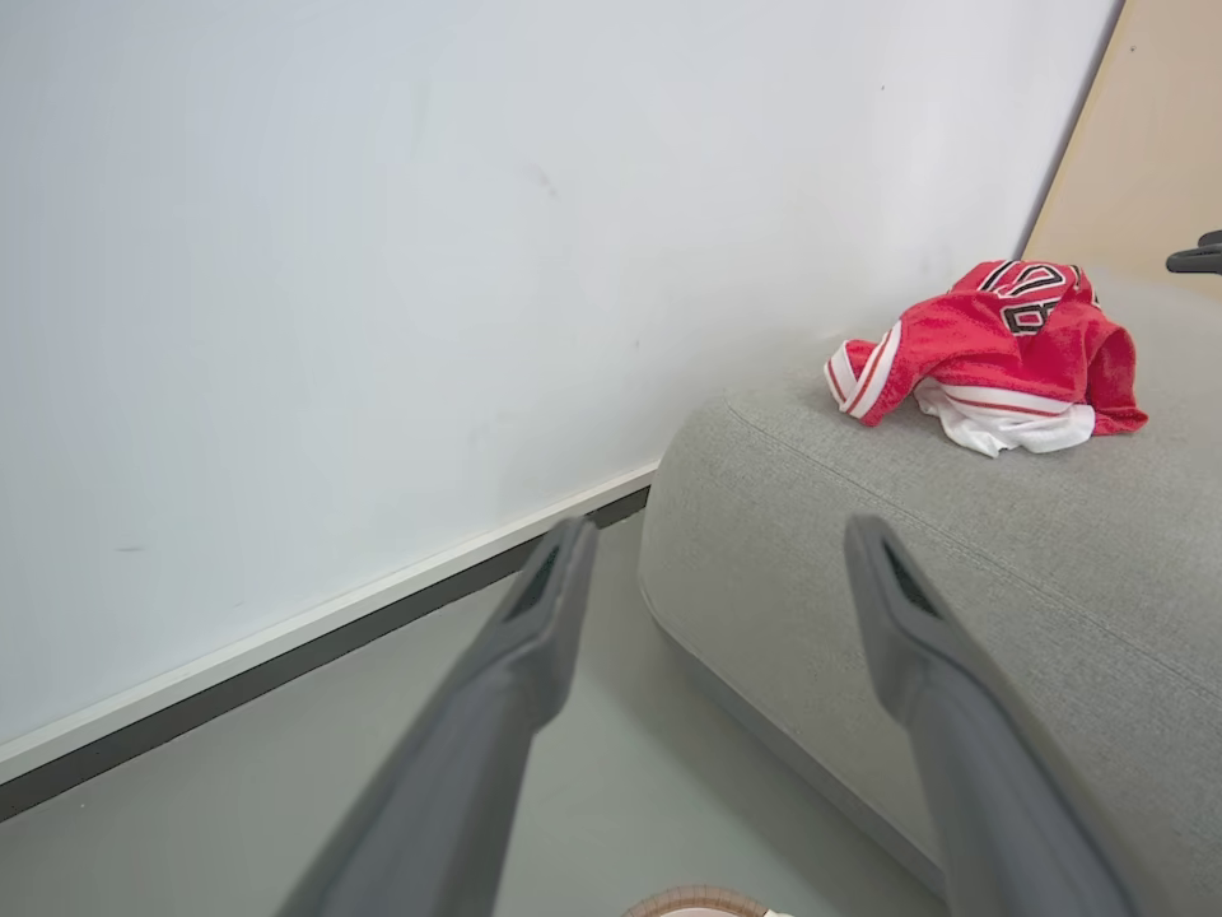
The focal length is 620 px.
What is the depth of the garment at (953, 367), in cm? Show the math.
Physical span: about 20.1 cm
Edge pixels: (832, 389), (1129, 337)
Span in pixels = sqrt((1129 - 832)^2 + (389 - 337)^2) = 302 px
Distance = focal length * physical span / span in pixels = 620 * 20.1 / 302 = 41.3 cm
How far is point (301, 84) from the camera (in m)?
0.371
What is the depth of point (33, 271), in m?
0.320
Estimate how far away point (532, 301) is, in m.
0.579
